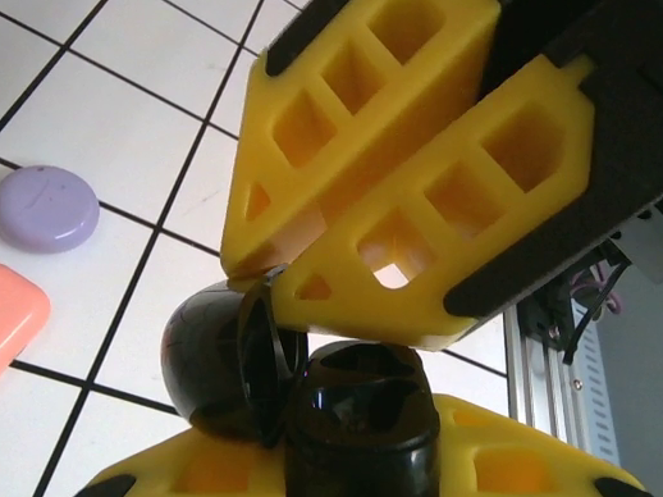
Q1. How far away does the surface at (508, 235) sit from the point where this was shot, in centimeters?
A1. 6.8 centimeters.

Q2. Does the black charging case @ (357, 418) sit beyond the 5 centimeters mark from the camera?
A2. Yes.

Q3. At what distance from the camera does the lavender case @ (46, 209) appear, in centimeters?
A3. 26.6 centimeters.

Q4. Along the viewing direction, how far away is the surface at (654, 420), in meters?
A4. 0.509 meters.

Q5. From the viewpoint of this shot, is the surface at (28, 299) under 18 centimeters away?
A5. No.

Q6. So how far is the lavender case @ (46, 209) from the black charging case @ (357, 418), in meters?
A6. 0.246 meters.

